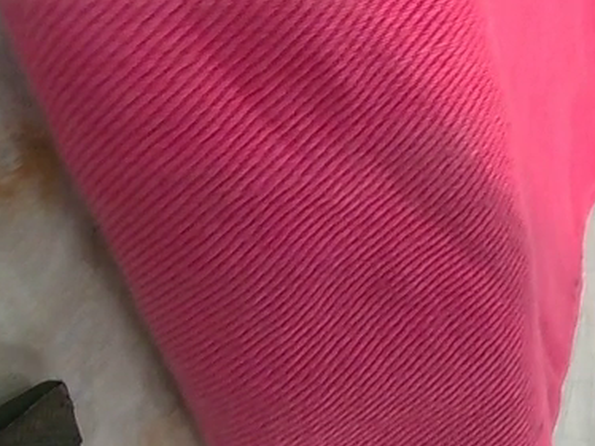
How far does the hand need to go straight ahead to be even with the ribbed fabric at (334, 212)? Estimated 1.4 centimeters.
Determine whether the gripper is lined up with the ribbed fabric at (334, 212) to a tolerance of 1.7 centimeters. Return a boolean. False
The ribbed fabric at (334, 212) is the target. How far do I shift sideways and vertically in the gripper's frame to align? It's 0.6 centimeters left and 2.7 centimeters up in the gripper's frame.
